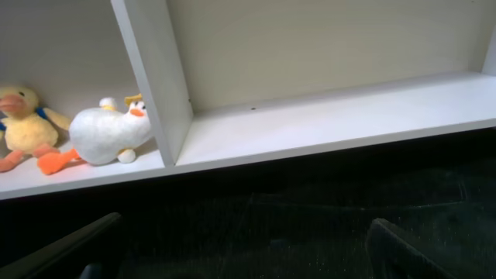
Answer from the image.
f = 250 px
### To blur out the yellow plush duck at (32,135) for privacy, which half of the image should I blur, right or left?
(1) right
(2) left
(2) left

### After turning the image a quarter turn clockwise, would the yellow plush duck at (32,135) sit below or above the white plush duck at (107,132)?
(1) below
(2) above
(2) above

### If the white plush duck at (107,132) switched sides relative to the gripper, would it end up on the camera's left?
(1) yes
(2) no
(2) no

